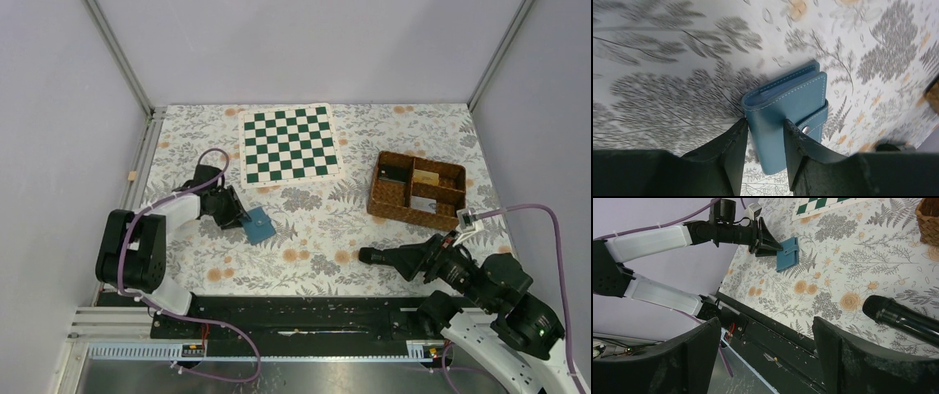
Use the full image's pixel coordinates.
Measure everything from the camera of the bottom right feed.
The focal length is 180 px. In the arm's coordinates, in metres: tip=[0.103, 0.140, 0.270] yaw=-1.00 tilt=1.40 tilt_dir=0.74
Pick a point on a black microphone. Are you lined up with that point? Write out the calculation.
Black microphone: at (903, 318)
Spot straight below the gripper: (871, 353)
Offset right in the picture ≈ 0.067 m
Offset up in the picture ≈ 0.040 m
Picture right, in the arm's axes = (cos(yaw), sin(yaw)) = (cos(-1.00), sin(-1.00)) = (0.540, -0.841)
Picture up, in the arm's axes = (-sin(yaw), cos(yaw)) = (0.841, 0.540)
Move = offset right * picture right + offset up * picture up = 0.067 * (0.540, -0.841) + 0.040 * (0.841, 0.540) = (0.070, -0.035) m
Target = tip + move = (0.103, 0.140) + (0.070, -0.035) = (0.173, 0.105) m
Distance to move = sqrt(0.070^2 + (-0.035)^2) = 0.078 m
Lined up (within 0.02 m)? 0.078 >= 0.02, so no
